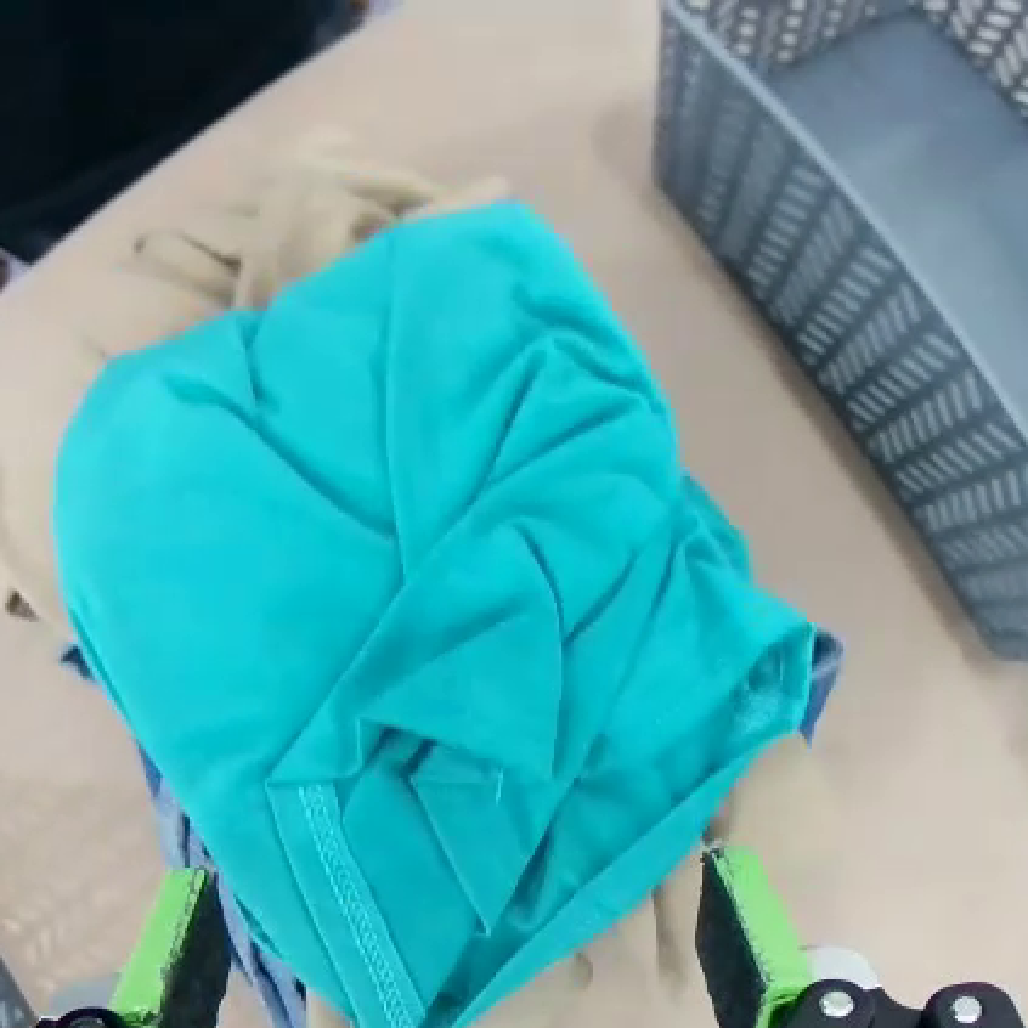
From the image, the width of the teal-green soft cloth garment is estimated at 159mm.
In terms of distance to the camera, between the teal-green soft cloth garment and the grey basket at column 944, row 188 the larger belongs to the grey basket.
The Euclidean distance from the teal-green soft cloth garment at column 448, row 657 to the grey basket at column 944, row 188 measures 337mm.
